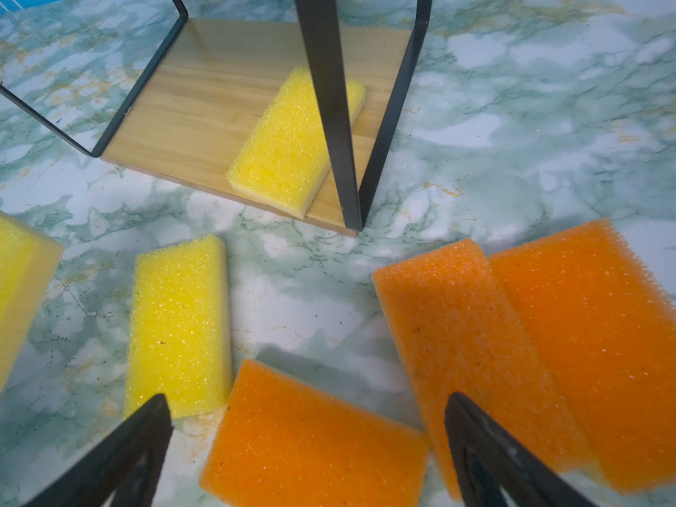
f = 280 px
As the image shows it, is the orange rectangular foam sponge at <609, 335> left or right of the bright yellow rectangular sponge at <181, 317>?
right

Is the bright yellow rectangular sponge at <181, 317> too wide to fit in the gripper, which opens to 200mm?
no

